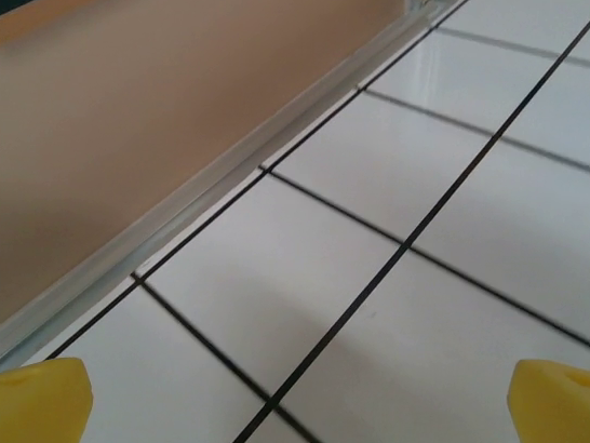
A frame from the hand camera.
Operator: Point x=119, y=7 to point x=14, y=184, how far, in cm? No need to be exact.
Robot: 11 cm.
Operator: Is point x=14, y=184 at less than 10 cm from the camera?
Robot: No.
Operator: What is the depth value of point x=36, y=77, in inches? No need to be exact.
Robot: 9 in.
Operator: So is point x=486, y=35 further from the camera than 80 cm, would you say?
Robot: No.
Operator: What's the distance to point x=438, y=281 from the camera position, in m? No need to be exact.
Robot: 0.20 m.
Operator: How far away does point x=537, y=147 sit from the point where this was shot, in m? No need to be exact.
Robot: 0.25 m.
